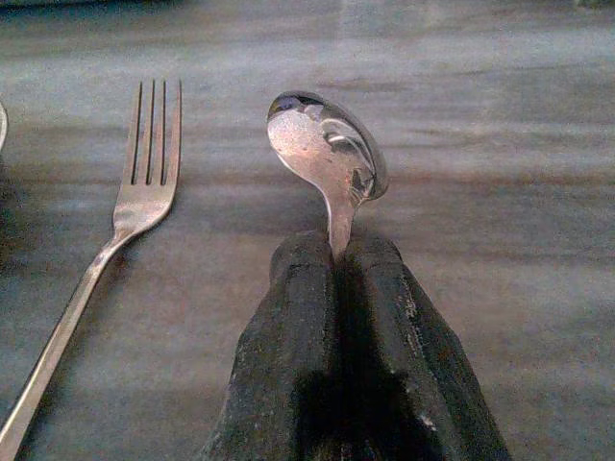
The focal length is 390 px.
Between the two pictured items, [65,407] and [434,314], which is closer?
[434,314]

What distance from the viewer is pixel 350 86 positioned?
17.3cm

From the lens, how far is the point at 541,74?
16.8 centimetres

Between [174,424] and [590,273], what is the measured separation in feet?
0.36

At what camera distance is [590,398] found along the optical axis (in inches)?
3.24

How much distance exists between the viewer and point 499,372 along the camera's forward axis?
87mm

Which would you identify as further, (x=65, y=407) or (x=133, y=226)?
(x=133, y=226)

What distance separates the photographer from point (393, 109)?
15.8cm

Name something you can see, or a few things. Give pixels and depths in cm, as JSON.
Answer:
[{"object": "metal spoon", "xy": [326, 148], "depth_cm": 12.2}]

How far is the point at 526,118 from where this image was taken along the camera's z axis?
14.8 centimetres

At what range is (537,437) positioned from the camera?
7.8cm

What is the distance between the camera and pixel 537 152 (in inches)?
5.30

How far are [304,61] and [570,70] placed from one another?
11.9 centimetres

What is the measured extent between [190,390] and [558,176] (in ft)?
0.42

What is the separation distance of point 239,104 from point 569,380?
149mm

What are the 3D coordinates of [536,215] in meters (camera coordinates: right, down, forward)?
(0.070, -0.003, 0.116)

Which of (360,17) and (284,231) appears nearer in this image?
(284,231)

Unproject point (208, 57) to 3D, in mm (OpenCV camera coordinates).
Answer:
(-50, -88, 204)
